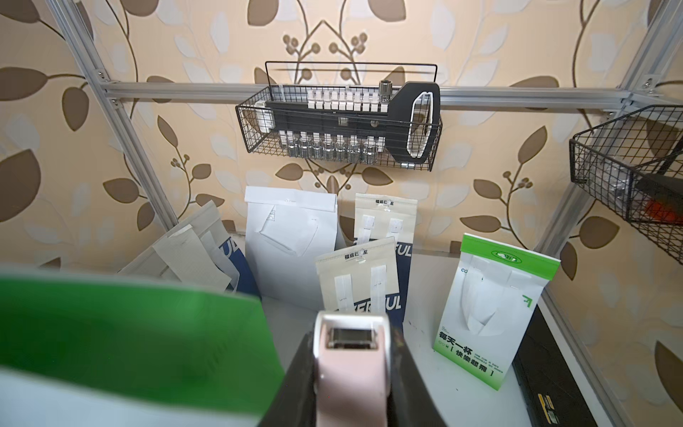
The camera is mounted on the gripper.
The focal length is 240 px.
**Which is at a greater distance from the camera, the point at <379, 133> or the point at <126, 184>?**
the point at <126, 184>

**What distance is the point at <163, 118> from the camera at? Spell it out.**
twenty-six inches

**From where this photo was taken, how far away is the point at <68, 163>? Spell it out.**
twenty-three inches

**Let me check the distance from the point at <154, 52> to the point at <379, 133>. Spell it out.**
twenty-three inches

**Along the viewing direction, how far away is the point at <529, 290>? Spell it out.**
fourteen inches

